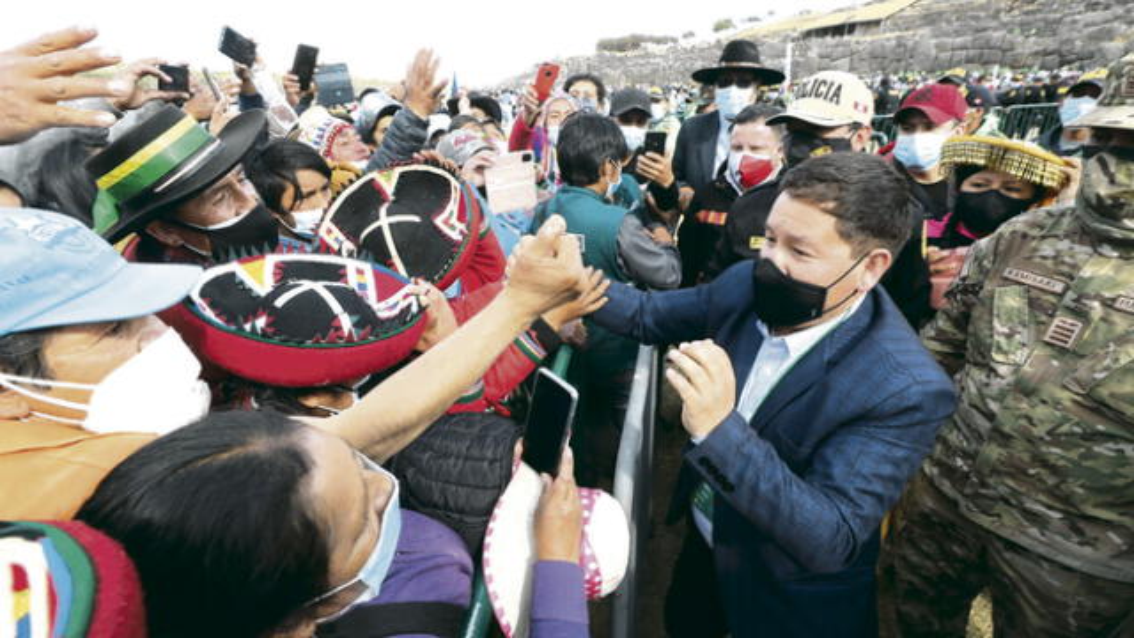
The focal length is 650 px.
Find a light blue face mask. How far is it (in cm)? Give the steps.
Position in the image: (376, 555)
Opposite edges: (335, 619), (396, 479)
Size in pixels = sqrt((396 - 335)^2 + (619 - 479)^2) = 153 px
True size ≈ 15.6 cm
Depth = focal length * true size / size in pixels = 650 * 15.6 / 153 = 66.3 cm
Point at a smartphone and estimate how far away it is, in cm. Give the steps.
Position in the image: (548, 422)
Opposite edges: (541, 472), (555, 374)
Size in pixels = sqrt((555 - 541)^2 + (472 - 374)^2) = 99 px
True size ≈ 12.5 cm
Depth = focal length * true size / size in pixels = 650 * 12.5 / 99 = 82.1 cm
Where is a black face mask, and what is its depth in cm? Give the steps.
Position in the image: (791, 296)
Opposite edges: (755, 300), (853, 293)
Size in pixels = sqrt((853 - 755)^2 + (300 - 293)^2) = 98 px
True size ≈ 15.0 cm
Depth = focal length * true size / size in pixels = 650 * 15.0 / 98 = 99.5 cm
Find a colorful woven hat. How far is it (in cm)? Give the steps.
Position in the image: (300, 319)
Opposite edges: (163, 318), (424, 321)
Size in pixels = sqrt((424 - 163)^2 + (321 - 318)^2) = 261 px
True size ≈ 31.6 cm
Depth = focal length * true size / size in pixels = 650 * 31.6 / 261 = 78.7 cm
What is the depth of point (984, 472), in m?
1.080
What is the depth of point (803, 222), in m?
0.966
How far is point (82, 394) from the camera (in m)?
0.726
